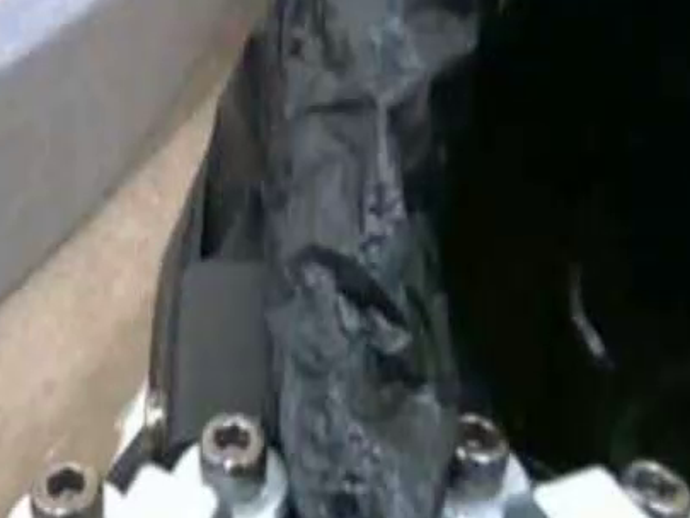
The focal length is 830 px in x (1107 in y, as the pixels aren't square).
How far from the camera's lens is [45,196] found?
0.622 m

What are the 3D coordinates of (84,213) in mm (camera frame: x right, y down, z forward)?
(-222, -29, 685)

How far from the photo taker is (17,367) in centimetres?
59.9

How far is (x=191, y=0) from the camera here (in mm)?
744

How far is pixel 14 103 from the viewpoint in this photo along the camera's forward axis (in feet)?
1.808

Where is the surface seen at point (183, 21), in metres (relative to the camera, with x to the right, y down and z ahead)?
(-0.147, -0.161, 0.737)

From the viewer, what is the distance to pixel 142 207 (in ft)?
2.361

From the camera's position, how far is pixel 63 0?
0.576 m

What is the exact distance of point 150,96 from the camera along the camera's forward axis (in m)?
0.717

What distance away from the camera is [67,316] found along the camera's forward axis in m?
0.636

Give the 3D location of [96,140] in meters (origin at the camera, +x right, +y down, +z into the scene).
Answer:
(-0.204, -0.073, 0.660)

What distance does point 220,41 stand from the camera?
855 mm
